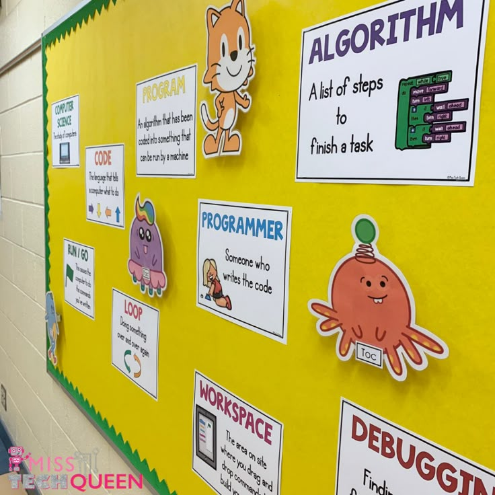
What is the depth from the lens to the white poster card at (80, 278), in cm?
127.0
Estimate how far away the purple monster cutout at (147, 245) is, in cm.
93.8
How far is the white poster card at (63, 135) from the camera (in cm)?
131.1
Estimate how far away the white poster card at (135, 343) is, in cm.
101.1
